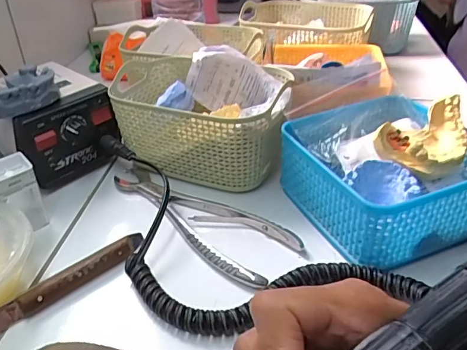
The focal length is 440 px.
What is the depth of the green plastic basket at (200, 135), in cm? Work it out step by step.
Opposite edges: (108, 88), (278, 156)
Physical span ≈ 18.6 cm
Span in pixels = √((278 - 108)² + (156 - 88)²) = 183 px
Depth = focal length · physical span / span in pixels = 440 · 18.6 / 183 = 44.7 cm
